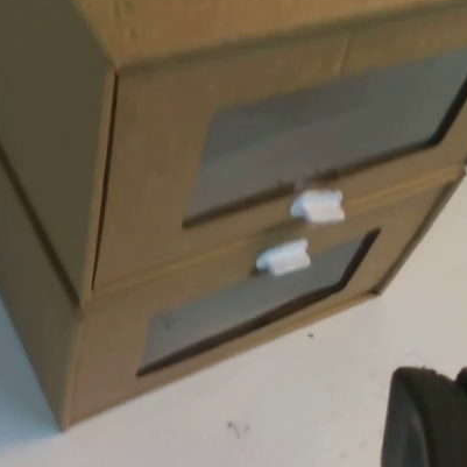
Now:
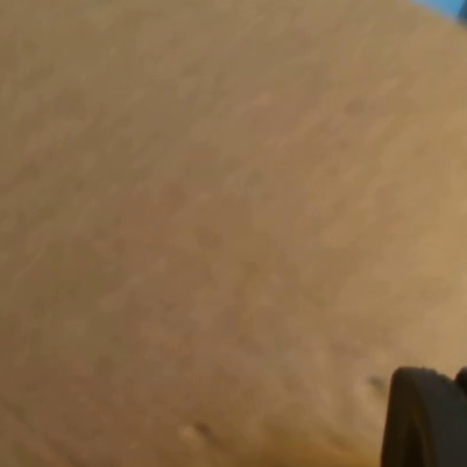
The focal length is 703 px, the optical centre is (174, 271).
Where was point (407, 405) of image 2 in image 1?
on the gripper
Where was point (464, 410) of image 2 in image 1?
on the gripper
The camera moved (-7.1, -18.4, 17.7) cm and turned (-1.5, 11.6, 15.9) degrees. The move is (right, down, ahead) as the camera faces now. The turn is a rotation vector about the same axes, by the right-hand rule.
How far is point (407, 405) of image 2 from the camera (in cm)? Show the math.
Same point in image 1: it moves with the camera, so can't triangulate
Estimated depth: about 10.6 cm
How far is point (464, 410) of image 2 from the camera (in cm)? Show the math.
Same point in image 1: it moves with the camera, so can't triangulate
Estimated depth: about 9.6 cm
